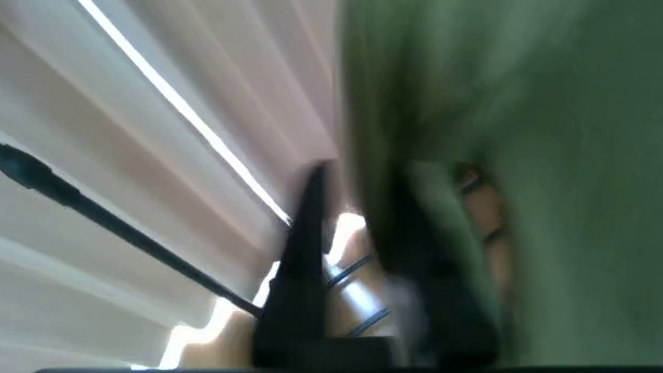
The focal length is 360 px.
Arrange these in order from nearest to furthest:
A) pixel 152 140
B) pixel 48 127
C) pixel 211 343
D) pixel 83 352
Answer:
pixel 48 127 → pixel 152 140 → pixel 83 352 → pixel 211 343

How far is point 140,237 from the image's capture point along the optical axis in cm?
52.1

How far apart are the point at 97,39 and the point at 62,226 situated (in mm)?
366

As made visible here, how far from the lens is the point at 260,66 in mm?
647

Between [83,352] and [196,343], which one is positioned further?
[196,343]

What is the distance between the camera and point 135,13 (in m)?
0.477

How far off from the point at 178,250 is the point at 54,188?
416 mm

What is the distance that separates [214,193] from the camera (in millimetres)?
789

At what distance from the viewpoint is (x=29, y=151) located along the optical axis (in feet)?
1.687

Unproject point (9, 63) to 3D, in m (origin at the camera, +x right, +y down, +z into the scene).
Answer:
(-0.448, -0.171, 0.473)

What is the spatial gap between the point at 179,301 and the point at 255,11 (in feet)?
2.498

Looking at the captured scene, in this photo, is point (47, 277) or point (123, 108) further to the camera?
point (47, 277)

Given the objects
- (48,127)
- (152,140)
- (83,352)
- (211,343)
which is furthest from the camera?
(211,343)

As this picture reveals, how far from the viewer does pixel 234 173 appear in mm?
750

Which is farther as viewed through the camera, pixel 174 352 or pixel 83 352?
pixel 174 352

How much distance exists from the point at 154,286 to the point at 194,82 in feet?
1.796

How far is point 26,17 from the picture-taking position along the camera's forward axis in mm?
446

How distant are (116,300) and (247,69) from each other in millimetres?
651

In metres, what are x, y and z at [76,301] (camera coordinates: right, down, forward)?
(-0.604, 0.273, 0.810)

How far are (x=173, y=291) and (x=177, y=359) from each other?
0.376 metres

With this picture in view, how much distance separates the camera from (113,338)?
928mm

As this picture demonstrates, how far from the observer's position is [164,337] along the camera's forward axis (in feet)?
3.495

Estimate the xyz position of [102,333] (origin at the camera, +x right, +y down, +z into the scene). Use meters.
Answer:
(-0.600, 0.385, 0.898)
